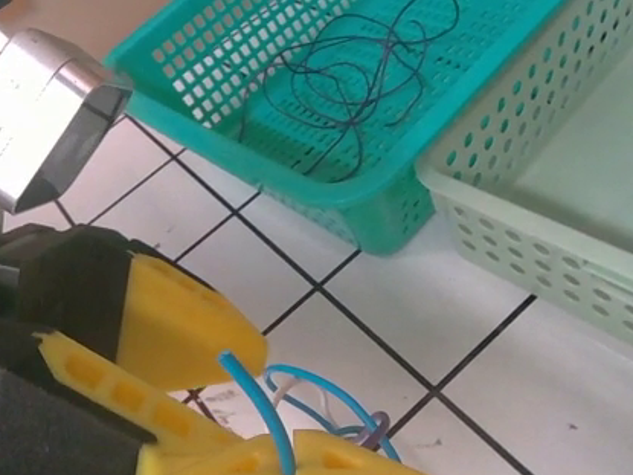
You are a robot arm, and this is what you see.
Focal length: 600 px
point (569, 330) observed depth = 31.5 cm
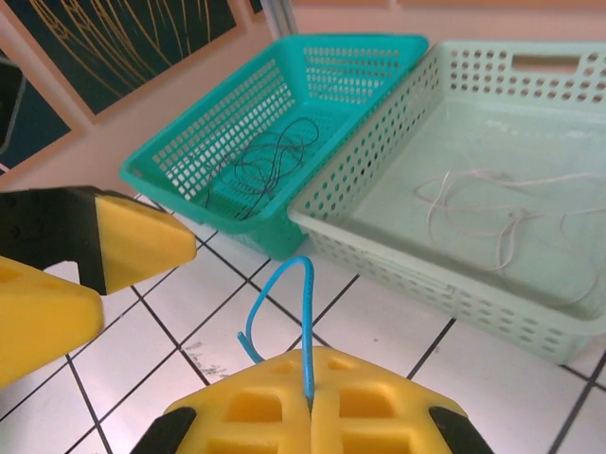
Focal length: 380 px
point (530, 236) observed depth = 35.1 cm
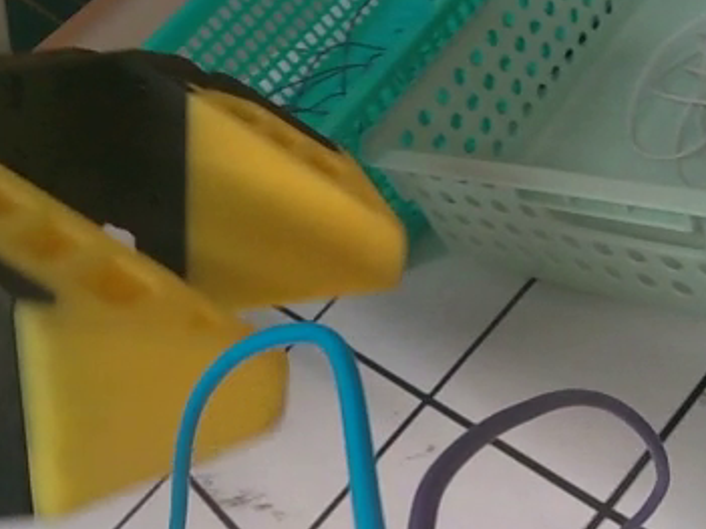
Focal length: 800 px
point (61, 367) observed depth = 10.6 cm
